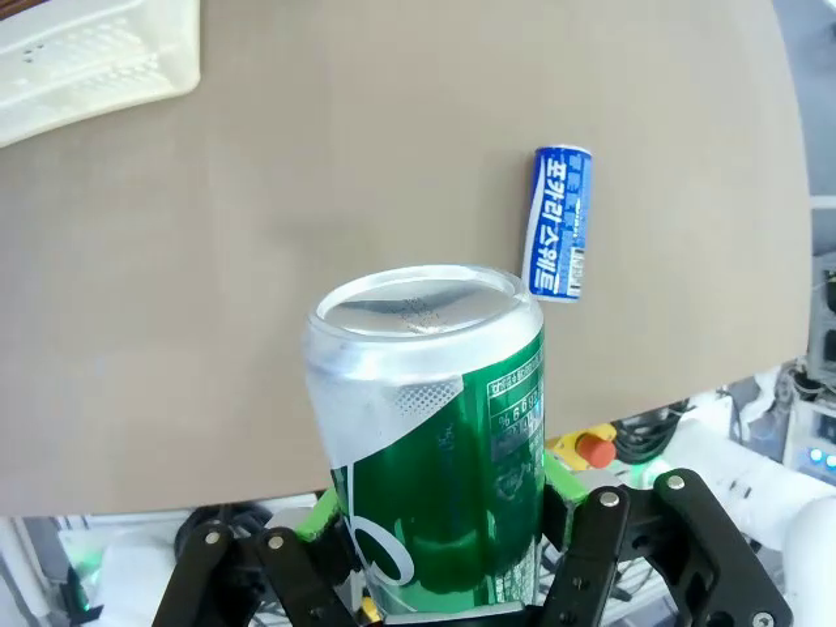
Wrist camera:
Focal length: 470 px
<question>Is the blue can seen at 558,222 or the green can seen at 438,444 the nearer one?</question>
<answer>The green can.</answer>
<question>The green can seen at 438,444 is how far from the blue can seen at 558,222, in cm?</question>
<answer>32.7 centimetres.</answer>
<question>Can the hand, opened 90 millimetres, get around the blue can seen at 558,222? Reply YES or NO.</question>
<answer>YES.</answer>
